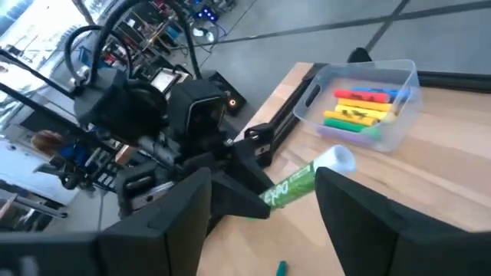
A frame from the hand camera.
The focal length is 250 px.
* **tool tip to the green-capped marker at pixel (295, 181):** 6.3 cm
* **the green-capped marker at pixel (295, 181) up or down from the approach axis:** down
